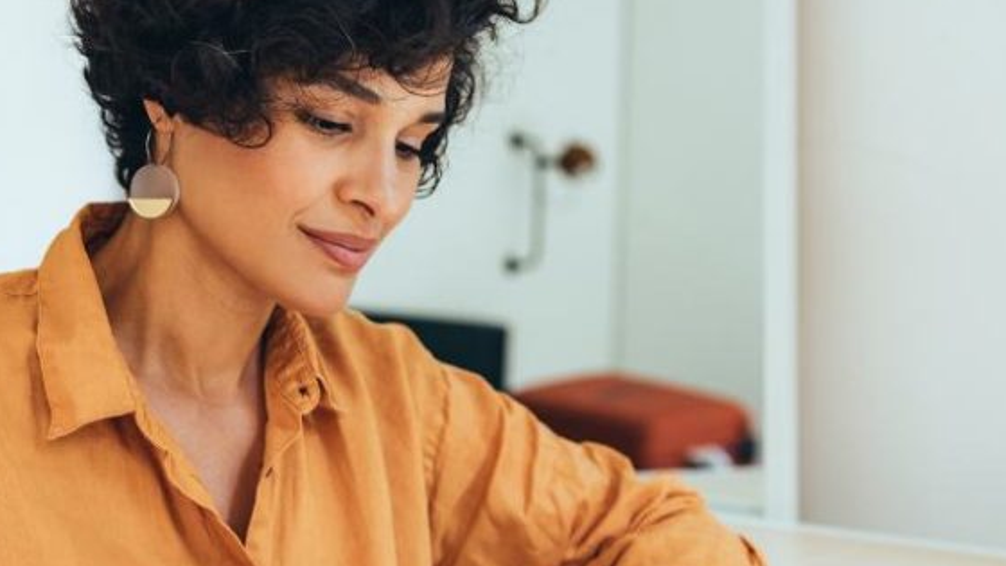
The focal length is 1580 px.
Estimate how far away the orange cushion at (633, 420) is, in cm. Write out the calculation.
Opposite edges: (514, 394), (753, 447)
Physical size: about 34.8 cm
Size in pixels = sqrt((753 - 514)^2 + (447 - 394)^2) = 245 px
Depth = focal length * physical size / size in pixels = 1580 * 34.8 / 245 = 224.4 cm
